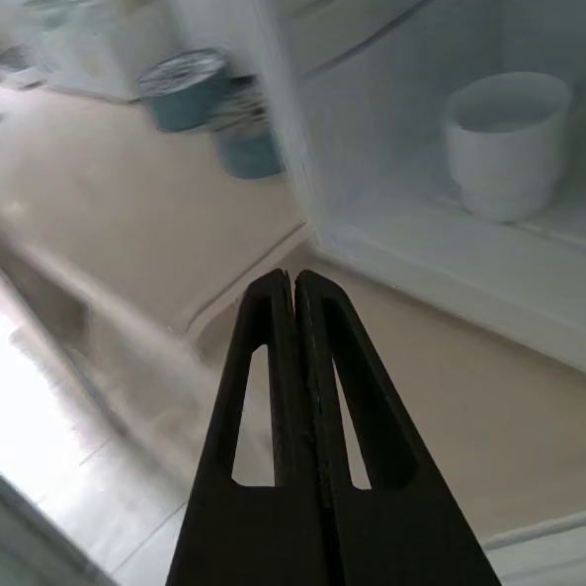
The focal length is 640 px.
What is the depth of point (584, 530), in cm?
34.1
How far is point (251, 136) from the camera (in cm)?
68.4
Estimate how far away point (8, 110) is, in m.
1.209
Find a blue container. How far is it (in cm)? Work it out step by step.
Pixel: (186, 84)
Edges: (147, 107), (229, 74)
Size in pixels = sqrt((229 - 147)^2 + (107 - 74)^2) = 88 px
Real size: about 11.7 cm
Depth = focal length * real size / size in pixels = 640 * 11.7 / 88 = 85.1 cm
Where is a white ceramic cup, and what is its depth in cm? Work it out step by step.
Pixel: (507, 111)
Edges: (497, 220), (511, 73)
Size in pixels = sqrt((511 - 497)^2 + (220 - 73)^2) = 148 px
Real size: about 9.8 cm
Depth = focal length * real size / size in pixels = 640 * 9.8 / 148 = 42.4 cm
